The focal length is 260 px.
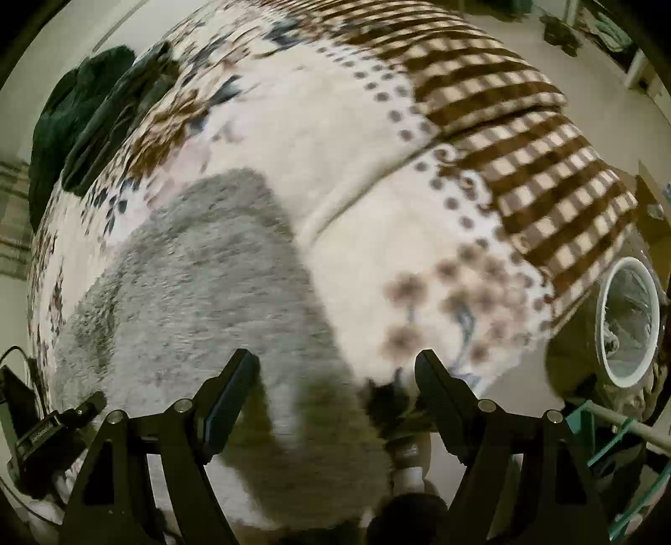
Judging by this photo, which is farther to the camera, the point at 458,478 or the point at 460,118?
the point at 458,478

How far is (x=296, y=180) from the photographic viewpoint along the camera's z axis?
22.8 centimetres

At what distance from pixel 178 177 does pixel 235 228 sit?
7.50 inches

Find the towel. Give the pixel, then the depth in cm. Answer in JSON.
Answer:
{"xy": [201, 294], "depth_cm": 14.6}

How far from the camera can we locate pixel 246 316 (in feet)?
0.461

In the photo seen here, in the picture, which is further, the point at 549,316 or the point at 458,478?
the point at 458,478

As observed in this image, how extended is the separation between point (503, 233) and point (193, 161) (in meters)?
0.346

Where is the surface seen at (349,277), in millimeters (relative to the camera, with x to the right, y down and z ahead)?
(10, -10, 225)

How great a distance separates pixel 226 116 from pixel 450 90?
26.1cm

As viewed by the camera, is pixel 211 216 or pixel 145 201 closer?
pixel 211 216

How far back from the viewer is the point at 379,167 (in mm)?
221

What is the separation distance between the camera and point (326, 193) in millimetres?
228

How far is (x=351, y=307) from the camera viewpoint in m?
0.221

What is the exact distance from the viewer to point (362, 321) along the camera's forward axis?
0.217 meters

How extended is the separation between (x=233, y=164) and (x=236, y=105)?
9.9cm

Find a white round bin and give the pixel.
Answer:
(629, 323)

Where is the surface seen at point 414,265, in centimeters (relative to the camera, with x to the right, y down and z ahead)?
(6.5, -2.0, 21.3)

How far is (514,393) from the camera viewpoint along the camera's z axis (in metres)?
0.612

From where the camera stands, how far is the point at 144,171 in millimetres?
276
